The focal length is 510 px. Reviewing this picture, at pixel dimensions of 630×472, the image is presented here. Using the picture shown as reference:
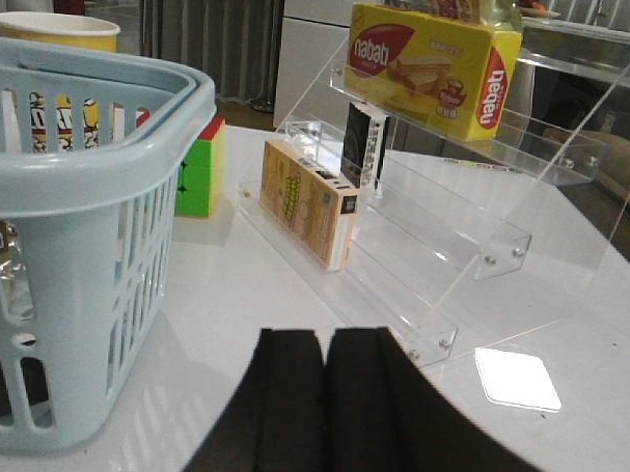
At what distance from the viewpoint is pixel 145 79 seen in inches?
14.49

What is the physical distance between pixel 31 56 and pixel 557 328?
1.590 feet

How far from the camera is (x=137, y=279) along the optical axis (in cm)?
30.6

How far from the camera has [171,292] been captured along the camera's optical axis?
1.451 feet

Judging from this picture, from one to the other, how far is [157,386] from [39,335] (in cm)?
12.5

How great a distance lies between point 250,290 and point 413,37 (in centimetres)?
27.9

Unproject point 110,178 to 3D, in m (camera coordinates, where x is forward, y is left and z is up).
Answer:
(0.197, 0.078, 0.022)

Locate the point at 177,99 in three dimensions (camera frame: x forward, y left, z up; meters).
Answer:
(0.294, 0.079, 0.079)

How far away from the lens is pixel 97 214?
0.209 metres

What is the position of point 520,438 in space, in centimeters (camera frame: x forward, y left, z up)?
(34.9, -13.8, -13.6)

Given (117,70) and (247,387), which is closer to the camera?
(247,387)

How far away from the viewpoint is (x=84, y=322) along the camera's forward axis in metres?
0.245

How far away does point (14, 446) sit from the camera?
28.1cm

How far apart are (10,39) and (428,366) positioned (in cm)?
39.0

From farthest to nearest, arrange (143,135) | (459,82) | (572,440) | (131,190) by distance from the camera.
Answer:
(459,82) → (572,440) → (143,135) → (131,190)

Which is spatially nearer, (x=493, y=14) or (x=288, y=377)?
(x=288, y=377)

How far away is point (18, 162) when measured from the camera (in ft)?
0.587

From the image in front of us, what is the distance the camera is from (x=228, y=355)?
1.255ft

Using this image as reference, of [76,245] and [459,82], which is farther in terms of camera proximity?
[459,82]

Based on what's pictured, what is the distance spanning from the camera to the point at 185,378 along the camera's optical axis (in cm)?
35.7

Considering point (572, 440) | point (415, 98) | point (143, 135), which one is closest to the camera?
point (143, 135)

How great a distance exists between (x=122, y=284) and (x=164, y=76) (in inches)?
6.52

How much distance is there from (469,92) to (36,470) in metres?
0.405
